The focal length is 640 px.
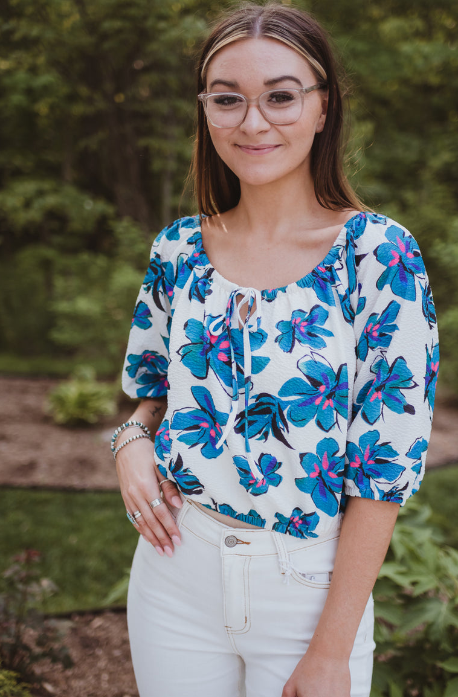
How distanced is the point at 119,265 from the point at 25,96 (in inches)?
71.7

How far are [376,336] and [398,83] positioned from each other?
10136 mm

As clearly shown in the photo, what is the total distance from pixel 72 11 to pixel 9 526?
374 centimetres

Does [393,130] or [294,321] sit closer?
[294,321]

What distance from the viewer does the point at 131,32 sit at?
507 cm

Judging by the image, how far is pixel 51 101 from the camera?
249 inches

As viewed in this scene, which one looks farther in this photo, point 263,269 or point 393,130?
point 393,130

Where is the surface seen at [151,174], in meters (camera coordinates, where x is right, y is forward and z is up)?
(-0.90, 7.40, 2.01)

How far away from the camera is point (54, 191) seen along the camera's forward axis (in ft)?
24.6

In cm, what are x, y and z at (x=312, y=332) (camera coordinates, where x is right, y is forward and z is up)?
(16, 121, 3)

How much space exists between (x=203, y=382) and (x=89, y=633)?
2.01 metres

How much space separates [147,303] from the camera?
1.55m

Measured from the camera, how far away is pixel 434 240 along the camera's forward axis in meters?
8.09

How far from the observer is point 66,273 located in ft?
26.6

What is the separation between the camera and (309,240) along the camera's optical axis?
4.28ft

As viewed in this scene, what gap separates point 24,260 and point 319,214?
8.82 metres

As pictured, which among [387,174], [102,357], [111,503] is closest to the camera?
[111,503]

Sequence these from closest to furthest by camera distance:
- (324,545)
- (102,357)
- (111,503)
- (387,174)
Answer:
(324,545)
(111,503)
(102,357)
(387,174)

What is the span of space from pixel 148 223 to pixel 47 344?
115 inches

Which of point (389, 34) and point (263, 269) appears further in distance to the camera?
point (389, 34)

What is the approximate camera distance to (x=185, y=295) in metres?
1.38

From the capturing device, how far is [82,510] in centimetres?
423

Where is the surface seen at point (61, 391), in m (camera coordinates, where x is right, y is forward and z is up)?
(-1.59, 6.04, -0.41)
